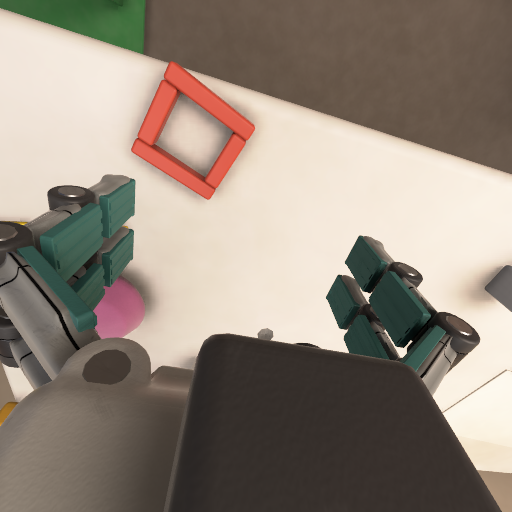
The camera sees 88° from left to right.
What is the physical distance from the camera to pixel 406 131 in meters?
0.981

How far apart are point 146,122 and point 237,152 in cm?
8.3

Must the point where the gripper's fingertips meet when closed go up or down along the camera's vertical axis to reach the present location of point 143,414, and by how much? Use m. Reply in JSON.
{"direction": "down", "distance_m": 0.031}

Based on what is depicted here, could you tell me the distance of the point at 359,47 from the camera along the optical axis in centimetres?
84.5

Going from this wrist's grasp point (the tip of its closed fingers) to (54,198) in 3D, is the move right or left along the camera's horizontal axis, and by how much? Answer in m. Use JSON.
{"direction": "left", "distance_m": 0.065}

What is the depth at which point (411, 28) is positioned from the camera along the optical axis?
822 millimetres

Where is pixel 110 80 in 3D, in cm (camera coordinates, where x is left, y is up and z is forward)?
(12.7, 15.3, 22.9)

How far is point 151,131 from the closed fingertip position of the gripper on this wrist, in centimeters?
16.2

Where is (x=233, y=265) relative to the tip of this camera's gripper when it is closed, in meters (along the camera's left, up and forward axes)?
(0.022, -0.018, 0.187)

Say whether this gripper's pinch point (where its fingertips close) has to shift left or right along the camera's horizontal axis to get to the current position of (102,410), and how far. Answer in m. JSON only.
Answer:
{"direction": "left", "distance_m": 0.017}

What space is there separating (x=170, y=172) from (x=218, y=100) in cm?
7.9

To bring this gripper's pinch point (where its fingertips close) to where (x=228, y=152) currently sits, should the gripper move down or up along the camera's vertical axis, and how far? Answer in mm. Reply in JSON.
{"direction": "up", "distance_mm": 92}

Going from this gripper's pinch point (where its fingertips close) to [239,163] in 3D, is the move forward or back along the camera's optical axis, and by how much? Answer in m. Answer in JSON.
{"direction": "forward", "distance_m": 0.120}

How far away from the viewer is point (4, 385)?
1172mm

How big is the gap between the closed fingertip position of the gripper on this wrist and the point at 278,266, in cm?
19.4

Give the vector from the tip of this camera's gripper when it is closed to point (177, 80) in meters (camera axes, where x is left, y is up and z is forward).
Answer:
(0.058, 0.139, 0.066)

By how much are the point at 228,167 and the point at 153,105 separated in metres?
0.080

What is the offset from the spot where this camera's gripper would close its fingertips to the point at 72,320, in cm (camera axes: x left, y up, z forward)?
(3.4, -2.0, -9.1)

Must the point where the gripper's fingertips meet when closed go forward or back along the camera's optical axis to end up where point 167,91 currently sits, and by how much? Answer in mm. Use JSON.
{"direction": "forward", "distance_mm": 70}

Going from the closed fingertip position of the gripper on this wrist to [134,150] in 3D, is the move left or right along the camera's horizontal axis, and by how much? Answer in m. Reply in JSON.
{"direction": "left", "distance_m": 0.106}
